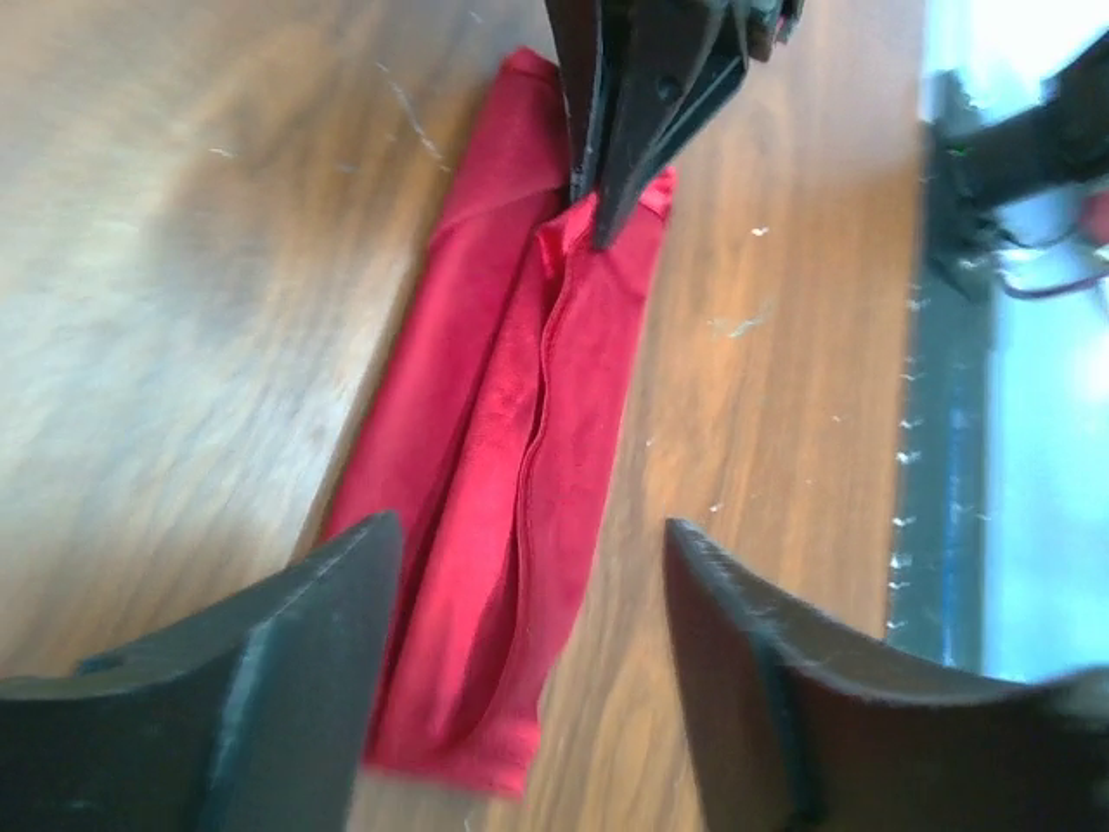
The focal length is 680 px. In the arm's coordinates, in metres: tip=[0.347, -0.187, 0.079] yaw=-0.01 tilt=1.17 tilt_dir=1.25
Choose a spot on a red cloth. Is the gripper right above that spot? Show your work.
Red cloth: pixel (487, 442)
Spot straight below the gripper: (399, 543)
Offset right in the image ≈ 0.024 m
Offset up in the image ≈ 0.032 m
Image right, in the arm's axes = (cos(yaw), sin(yaw)) = (cos(-0.01), sin(-0.01)) = (1.000, -0.010)
Image up, in the arm's axes = (-sin(yaw), cos(yaw)) = (0.010, 1.000)
Move = offset right · image right + offset up · image up = 0.024 · (1.000, -0.010) + 0.032 · (0.010, 1.000) = (0.024, 0.032) m
Goal = tip + move = (0.347, -0.187) + (0.024, 0.032) = (0.371, -0.155) m
Length of the move = √(0.024² + 0.032²) = 0.040 m
Lined up (within 0.02 m)? 0.040 ≥ 0.02, so no
